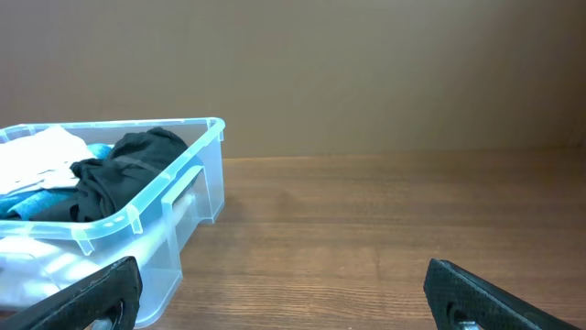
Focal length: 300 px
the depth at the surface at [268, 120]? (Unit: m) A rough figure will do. Looks like 0.61 meters.
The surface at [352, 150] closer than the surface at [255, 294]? no
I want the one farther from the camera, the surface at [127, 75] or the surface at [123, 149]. It would be the surface at [127, 75].
